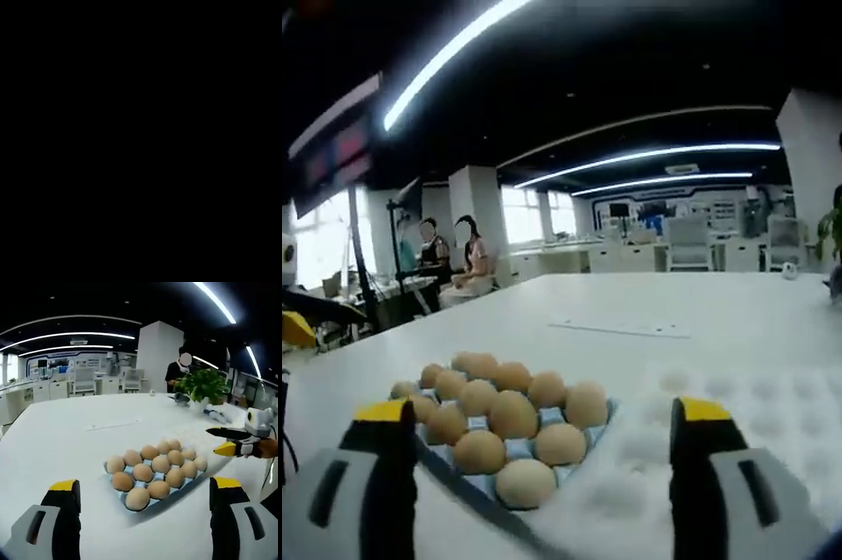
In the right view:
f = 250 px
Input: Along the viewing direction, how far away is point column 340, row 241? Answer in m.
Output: Depth: 2.889 m.
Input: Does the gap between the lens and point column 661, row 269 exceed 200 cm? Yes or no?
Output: Yes
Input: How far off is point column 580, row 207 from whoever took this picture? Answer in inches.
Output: That's 244.0 in.
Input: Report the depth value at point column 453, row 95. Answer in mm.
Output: 1977 mm, roughly.
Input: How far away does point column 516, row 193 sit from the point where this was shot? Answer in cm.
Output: Somewhere near 568.0 cm.
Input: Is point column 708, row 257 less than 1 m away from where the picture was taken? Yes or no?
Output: No
